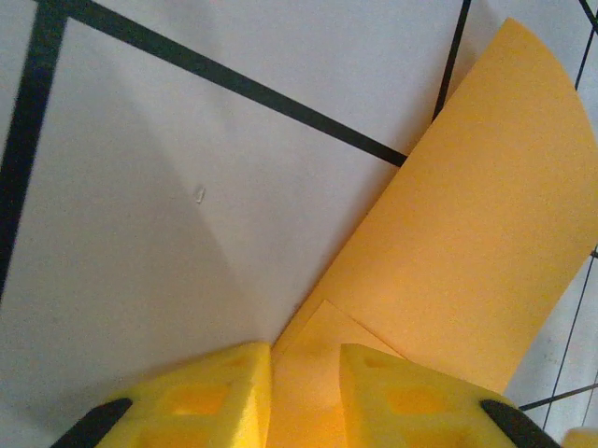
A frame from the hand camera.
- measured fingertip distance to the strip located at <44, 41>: 8.4cm
